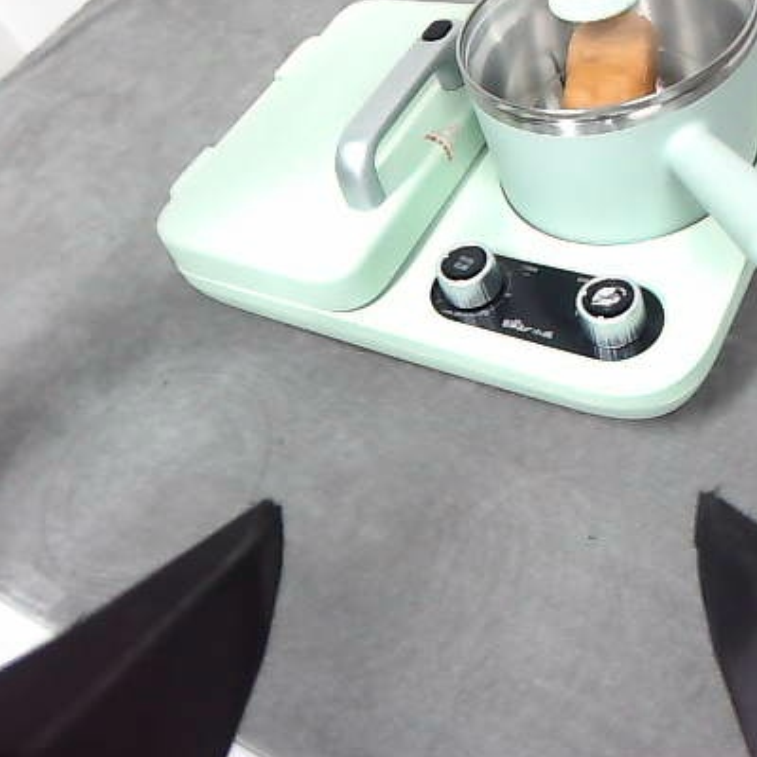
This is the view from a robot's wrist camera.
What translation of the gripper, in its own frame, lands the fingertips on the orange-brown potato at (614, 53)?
Right 6.6 centimetres, up 4.1 centimetres and forward 35.4 centimetres
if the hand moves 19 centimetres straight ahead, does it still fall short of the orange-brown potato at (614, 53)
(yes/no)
Yes
